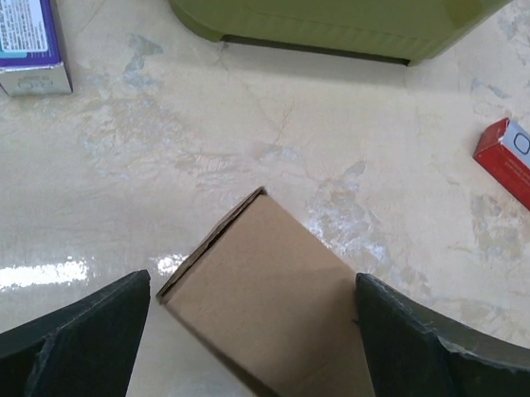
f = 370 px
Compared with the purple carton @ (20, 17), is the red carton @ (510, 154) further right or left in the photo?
Right
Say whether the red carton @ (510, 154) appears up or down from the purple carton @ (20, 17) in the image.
Down
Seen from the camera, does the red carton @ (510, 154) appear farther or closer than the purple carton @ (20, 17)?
Farther
